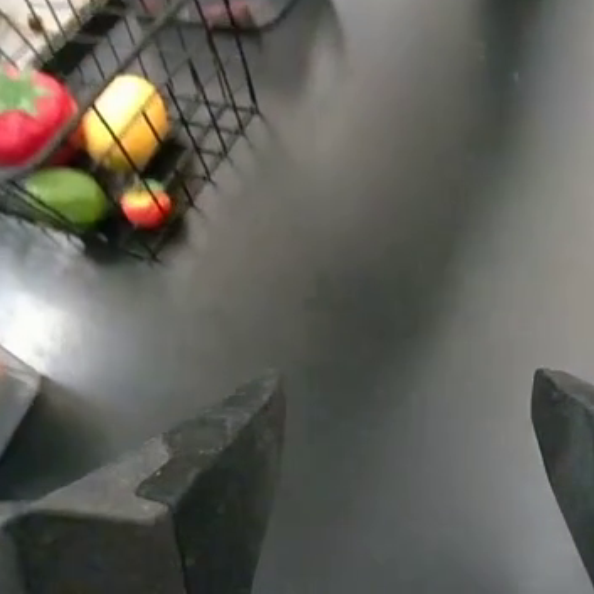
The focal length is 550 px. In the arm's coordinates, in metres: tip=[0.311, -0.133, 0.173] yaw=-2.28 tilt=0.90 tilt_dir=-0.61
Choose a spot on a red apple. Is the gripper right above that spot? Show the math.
Red apple: pixel (145, 199)
Where the gripper would land: (434, 526)
Gap right in the image ≈ -0.185 m
Gap up in the image ≈ 0.216 m
Image right, in the arm's axes = (cos(yaw), sin(yaw)) = (cos(-2.28), sin(-2.28)) = (-0.651, -0.759)
Image up, in the arm's axes = (-sin(yaw), cos(yaw)) = (0.759, -0.651)
Move = gap right × image right + gap up × image up = -0.185 × (-0.651, -0.759) + 0.216 × (0.759, -0.651) = (0.284, 0.000) m
New position = tip + move = (0.311, -0.133) + (0.284, 0.000) = (0.595, -0.133) m
Distance to move = √(0.284² + 0.000²) = 0.284 m
Lined up (within 0.02 m)? 0.284 ≥ 0.02, so no
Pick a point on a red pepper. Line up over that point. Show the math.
Red pepper: pixel (17, 108)
Where the gripper would land: (434, 526)
Gap right in the image ≈ -0.249 m
Gap up in the image ≈ 0.247 m
Image right, in the arm's axes = (cos(yaw), sin(yaw)) = (cos(-2.28), sin(-2.28)) = (-0.651, -0.759)
Image up, in the arm's axes = (-sin(yaw), cos(yaw)) = (0.759, -0.651)
Move = gap right × image right + gap up × image up = -0.249 × (-0.651, -0.759) + 0.247 × (0.759, -0.651) = (0.350, 0.028) m
New position = tip + move = (0.311, -0.133) + (0.350, 0.028) = (0.661, -0.105) m
Distance to move = √(0.350² + 0.028²) = 0.351 m
Lined up before moving (within 0.02 m)? 0.351 ≥ 0.02, so no
